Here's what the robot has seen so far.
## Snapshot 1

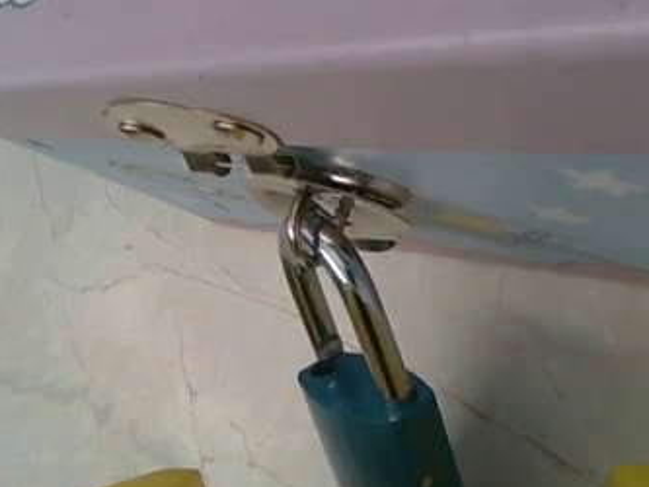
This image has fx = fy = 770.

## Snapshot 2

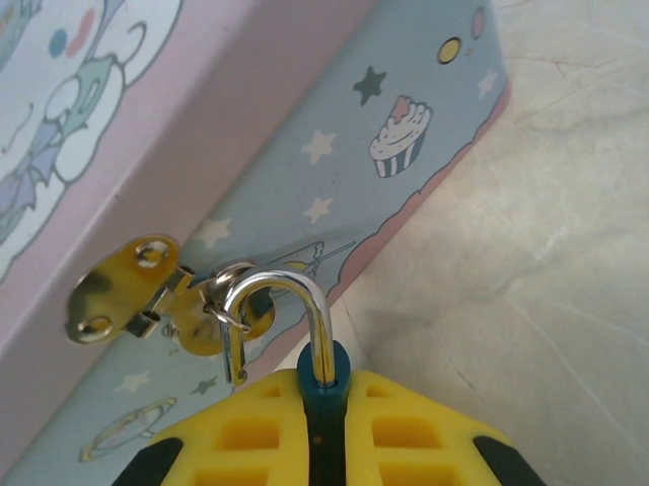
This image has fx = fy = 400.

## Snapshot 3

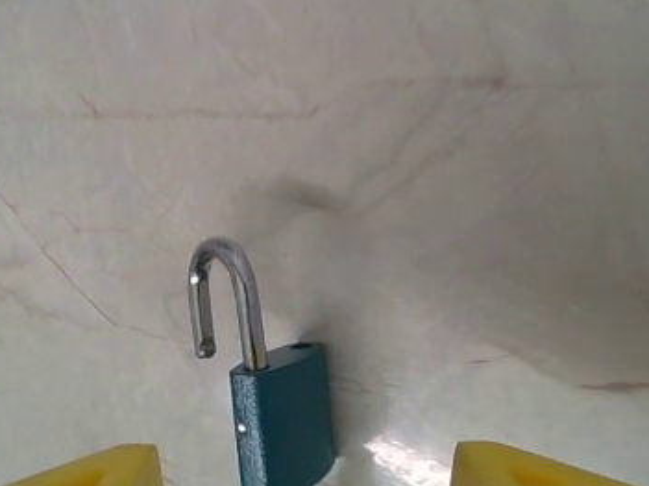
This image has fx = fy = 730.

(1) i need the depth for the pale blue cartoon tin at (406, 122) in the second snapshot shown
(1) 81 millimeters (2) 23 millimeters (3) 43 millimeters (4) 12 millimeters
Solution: 1
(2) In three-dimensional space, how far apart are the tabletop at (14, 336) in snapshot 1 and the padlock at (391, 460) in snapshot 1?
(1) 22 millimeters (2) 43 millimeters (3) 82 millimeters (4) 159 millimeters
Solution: 4
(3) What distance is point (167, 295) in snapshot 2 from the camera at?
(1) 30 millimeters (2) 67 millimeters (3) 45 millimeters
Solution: 2
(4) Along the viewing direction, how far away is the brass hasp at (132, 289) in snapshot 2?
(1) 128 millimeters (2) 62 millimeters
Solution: 2
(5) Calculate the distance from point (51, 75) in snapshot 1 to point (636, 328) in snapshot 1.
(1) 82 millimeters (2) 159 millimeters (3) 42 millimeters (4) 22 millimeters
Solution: 1
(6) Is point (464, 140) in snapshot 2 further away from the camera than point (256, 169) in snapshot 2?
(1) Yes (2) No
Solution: 1
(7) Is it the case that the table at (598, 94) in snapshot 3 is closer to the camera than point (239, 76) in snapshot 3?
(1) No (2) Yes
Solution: 2
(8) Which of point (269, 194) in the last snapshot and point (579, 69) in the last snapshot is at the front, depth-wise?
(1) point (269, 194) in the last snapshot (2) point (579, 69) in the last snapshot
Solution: 2
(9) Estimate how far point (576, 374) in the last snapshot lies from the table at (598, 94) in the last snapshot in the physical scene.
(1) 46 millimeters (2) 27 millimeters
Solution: 1
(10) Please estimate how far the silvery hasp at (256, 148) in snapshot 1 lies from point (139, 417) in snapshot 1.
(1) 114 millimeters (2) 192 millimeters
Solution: 1
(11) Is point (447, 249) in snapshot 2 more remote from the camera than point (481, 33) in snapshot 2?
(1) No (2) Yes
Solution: 2
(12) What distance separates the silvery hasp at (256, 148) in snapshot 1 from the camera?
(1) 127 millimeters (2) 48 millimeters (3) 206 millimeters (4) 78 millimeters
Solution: 4
